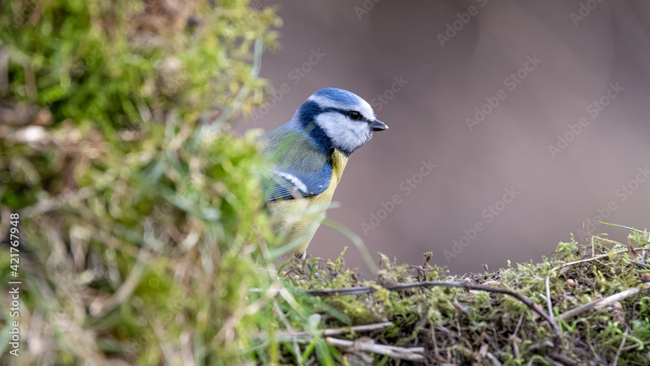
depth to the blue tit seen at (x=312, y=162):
18.0 cm.
